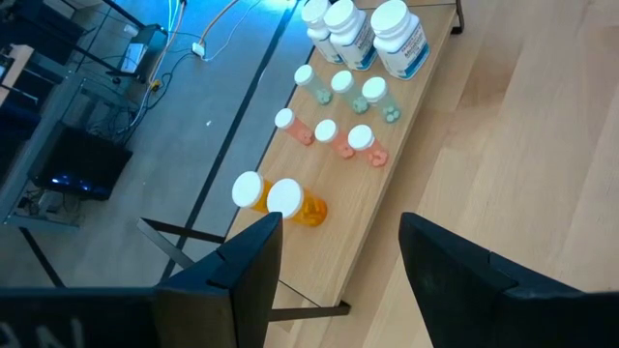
- three-part end effector move to the white bottle @ [400, 43]: 8.6 cm right, 7.7 cm up, 27.5 cm forward
- fingertip approach offset of the white cap @ [284, 199]: 21.5 cm
- the white cap @ [284, 199] horizontal side vs hand: Left
